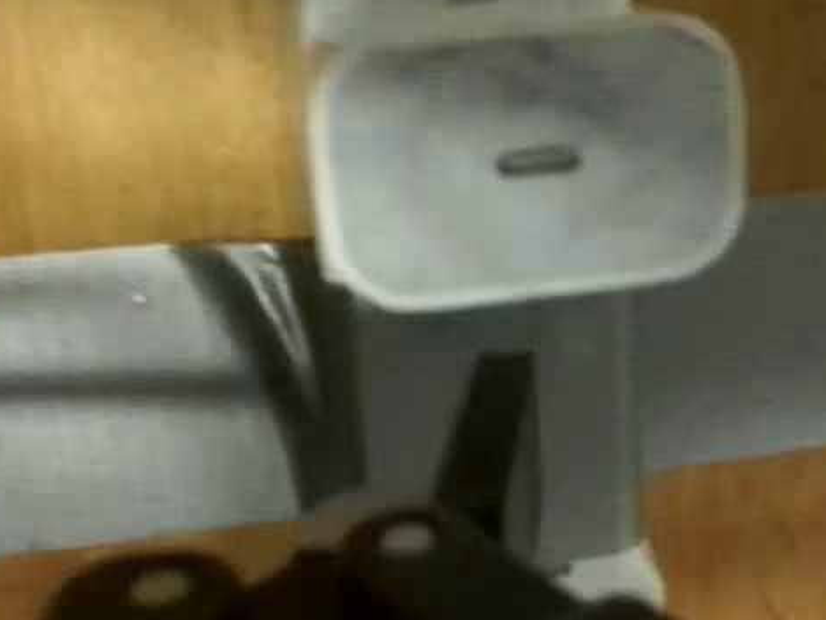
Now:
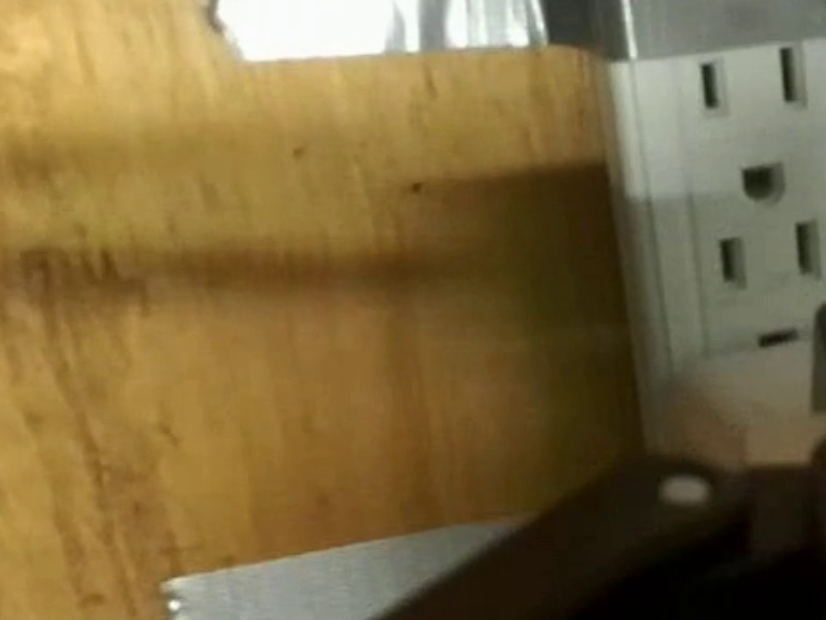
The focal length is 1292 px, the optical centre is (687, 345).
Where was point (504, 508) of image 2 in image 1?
[123, 236]
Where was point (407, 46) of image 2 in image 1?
out of view
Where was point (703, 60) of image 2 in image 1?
out of view
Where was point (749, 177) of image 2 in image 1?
out of view
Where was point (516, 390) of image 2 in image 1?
[143, 73]
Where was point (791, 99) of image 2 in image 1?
out of view
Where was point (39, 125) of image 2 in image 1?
out of view
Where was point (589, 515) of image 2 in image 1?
on the gripper
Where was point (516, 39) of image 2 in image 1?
out of view
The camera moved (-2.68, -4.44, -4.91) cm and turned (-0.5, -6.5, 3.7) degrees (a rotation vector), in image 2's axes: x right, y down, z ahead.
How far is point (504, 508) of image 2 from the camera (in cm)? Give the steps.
Same point in image 1: (123, 236)
Lens distortion: small
Without the rotation = (123, 236) rotated by (0.5, 6.5, -3.7) degrees = (284, 260)
Parallax in y = 260 − 508 = -248 px
Pixels from centre = 260 − 345 = -85 px
Depth = (focal length × move down − pixels from centre × move ahead) ÷ parallax = (1292 × (-4.44) − (-85) × (-4.91)) ÷ (-248) = (-5736.48 − 417.35) ÷ (-248) = -6153.83 ÷ (-248) = 24.8 cm
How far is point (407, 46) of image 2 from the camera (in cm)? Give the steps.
Same point in image 1: out of view, so can't triangulate
Estimated depth ≈ 21.9 cm
